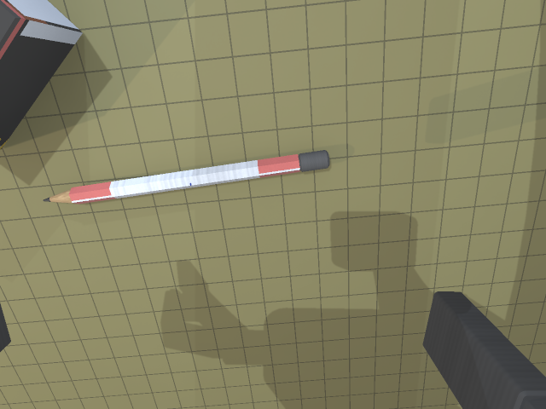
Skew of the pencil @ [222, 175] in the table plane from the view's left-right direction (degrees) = 8
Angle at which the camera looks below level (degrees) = 68
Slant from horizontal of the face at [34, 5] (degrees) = 90
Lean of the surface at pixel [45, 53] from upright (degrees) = 0
